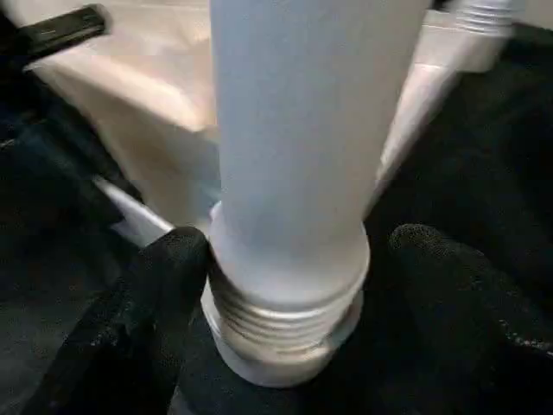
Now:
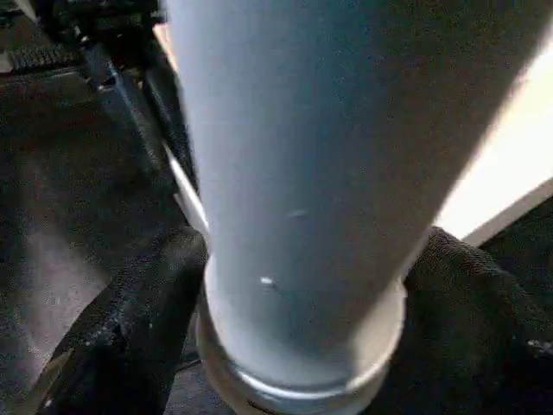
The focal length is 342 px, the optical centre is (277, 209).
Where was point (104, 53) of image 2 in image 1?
out of view
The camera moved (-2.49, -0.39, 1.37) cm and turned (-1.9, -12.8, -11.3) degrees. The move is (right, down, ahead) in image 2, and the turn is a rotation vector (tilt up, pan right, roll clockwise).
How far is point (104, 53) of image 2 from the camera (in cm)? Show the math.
Same point in image 1: out of view, so can't triangulate
Estimated depth ≈ 15.2 cm
